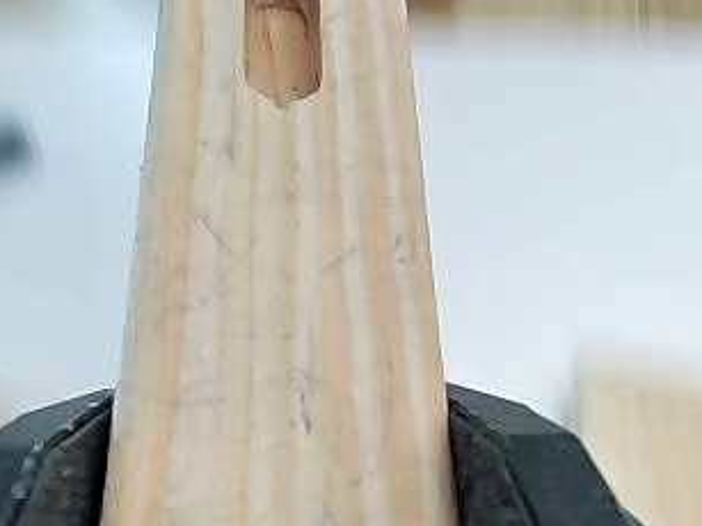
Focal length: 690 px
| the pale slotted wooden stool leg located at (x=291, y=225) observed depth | 9.4 cm |
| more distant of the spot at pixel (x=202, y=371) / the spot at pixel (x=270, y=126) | The spot at pixel (x=270, y=126) |
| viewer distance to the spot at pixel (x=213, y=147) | 10.1 cm |
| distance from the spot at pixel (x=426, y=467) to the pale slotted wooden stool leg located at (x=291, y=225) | 3.6 cm |
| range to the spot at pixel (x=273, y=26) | 11.2 cm |
